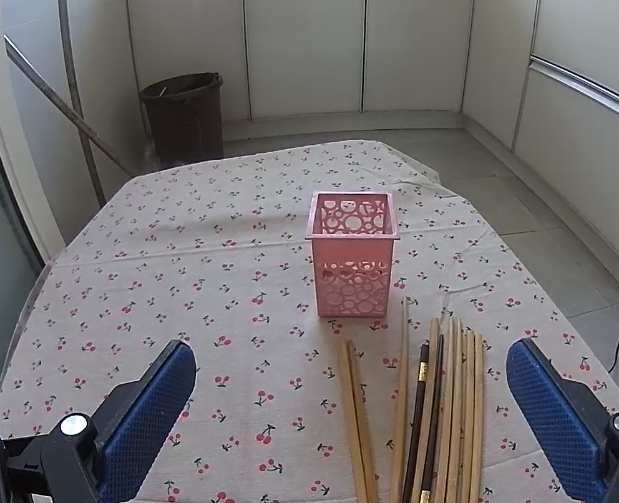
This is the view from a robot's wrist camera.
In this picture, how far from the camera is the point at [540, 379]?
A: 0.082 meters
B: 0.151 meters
A
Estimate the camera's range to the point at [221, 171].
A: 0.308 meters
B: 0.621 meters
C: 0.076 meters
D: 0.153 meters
B
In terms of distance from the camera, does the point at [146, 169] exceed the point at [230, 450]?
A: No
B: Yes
B
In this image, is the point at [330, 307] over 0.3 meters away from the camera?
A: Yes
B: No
A
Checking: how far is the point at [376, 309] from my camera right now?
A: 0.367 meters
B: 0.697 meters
A
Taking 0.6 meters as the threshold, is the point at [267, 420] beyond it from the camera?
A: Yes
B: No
B
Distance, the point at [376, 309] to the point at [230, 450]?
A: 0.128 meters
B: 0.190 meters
B
